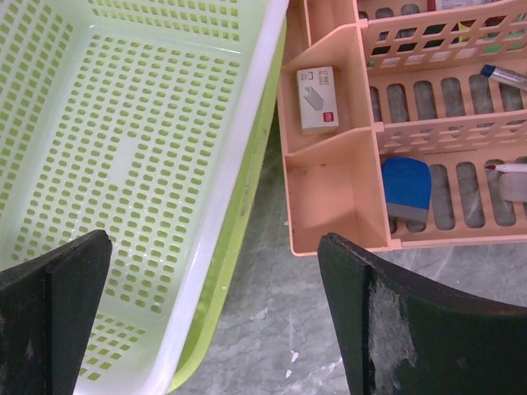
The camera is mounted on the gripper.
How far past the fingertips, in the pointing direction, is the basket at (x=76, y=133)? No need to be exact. 8 inches in the pointing direction.
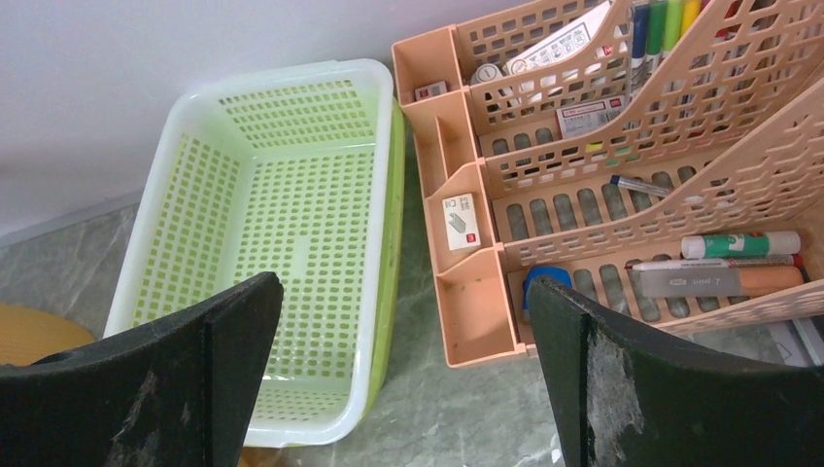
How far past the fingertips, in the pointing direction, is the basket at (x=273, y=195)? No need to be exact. 11 inches in the pointing direction.
